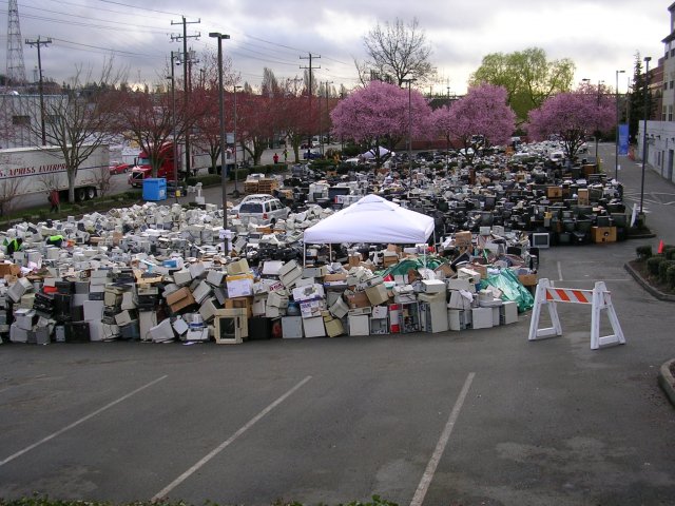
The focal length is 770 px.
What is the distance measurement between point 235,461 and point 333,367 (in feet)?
16.6

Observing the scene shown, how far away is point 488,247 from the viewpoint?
77.4ft

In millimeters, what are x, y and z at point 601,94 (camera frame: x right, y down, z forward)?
(24405, -14662, 71062)

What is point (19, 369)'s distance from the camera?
1582 cm

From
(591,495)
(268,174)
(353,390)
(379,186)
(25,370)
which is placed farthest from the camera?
(268,174)

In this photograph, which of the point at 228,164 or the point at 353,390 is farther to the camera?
the point at 228,164

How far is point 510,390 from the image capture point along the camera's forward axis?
452 inches

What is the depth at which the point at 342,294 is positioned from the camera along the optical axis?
17156 mm

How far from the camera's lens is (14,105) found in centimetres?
5750

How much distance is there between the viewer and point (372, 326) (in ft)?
56.2

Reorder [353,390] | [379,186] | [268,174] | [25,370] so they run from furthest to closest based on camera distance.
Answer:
[268,174]
[379,186]
[25,370]
[353,390]

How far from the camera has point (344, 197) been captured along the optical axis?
3922 cm

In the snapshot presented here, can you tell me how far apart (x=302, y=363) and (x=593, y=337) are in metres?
5.35

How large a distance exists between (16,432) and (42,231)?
18868 millimetres

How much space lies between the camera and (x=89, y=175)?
158 ft

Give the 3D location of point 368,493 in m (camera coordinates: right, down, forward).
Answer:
(0.32, 2.47, 7.90)

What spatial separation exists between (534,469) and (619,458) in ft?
3.37

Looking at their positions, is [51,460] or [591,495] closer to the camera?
[591,495]

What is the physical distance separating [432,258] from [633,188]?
38930 mm

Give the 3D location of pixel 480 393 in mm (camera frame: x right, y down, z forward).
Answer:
(2125, 2093, 11438)

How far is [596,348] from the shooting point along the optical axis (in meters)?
13.7

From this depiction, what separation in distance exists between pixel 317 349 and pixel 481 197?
2409cm

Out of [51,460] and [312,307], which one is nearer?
[51,460]
